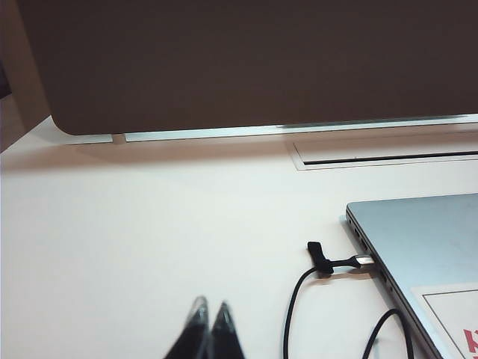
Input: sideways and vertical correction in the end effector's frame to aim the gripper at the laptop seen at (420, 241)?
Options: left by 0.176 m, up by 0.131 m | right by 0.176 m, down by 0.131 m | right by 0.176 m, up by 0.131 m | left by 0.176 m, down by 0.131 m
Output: right by 0.176 m, down by 0.131 m
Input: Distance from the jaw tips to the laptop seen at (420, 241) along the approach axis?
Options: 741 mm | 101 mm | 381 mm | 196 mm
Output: 196 mm
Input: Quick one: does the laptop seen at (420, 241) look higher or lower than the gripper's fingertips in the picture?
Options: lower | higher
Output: higher
